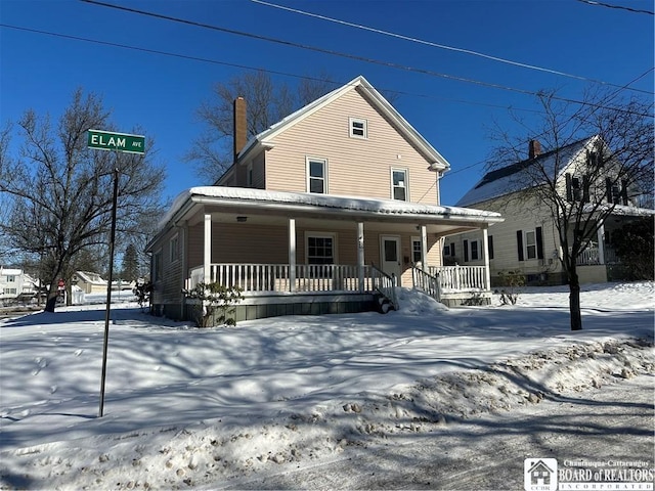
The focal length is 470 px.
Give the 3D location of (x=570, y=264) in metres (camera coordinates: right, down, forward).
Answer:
(5.07, 0.39, 9.74)

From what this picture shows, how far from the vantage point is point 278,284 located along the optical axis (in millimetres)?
14820

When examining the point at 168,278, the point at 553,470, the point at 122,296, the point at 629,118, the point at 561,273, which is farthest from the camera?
the point at 122,296

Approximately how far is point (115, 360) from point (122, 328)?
4601mm

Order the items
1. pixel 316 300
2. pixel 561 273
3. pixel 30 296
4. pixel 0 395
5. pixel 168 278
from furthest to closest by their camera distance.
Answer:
pixel 30 296, pixel 561 273, pixel 168 278, pixel 316 300, pixel 0 395

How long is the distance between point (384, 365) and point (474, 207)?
81.6 feet

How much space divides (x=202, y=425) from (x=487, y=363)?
4.13 metres

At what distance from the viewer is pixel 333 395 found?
5219 mm

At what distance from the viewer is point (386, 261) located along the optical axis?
18125 mm

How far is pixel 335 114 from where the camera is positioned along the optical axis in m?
18.3

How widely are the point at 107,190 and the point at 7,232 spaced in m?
5.29

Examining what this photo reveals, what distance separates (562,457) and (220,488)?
2809 mm

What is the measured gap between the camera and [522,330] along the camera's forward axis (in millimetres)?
9828

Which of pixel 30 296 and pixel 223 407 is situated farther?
pixel 30 296

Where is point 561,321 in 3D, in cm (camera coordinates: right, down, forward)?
(558, 182, 1114)

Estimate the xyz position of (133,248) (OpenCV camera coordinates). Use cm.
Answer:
(-1283, 17, 3089)

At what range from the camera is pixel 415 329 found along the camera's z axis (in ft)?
34.0

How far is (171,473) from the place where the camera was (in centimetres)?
366

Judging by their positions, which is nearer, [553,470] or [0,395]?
[553,470]

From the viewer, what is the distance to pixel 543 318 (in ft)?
38.3

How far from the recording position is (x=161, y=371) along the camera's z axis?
7.15 m

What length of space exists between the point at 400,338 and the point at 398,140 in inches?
461

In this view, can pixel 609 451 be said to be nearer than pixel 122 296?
Yes
